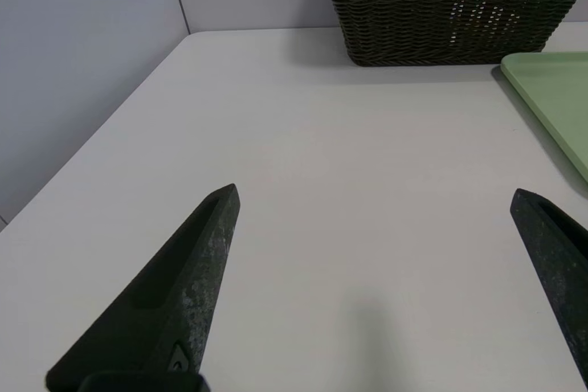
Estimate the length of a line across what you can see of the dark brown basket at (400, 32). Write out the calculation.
True size ≈ 23.6 cm
Opposite edges: (343, 33), (551, 33)
Apparent size = 551 − 343 = 208 px
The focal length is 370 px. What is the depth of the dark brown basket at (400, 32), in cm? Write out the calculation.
Distance from the camera = focal length × true size ÷ apparent size = 370 × 23.6 ÷ 208 = 42.0 cm
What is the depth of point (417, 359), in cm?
17.9
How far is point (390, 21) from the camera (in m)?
0.395
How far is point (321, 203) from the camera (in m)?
0.267
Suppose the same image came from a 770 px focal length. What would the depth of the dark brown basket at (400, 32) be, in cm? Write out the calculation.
Distance from the camera = focal length × true size ÷ apparent size = 770 × 23.6 ÷ 208 = 87.4 cm
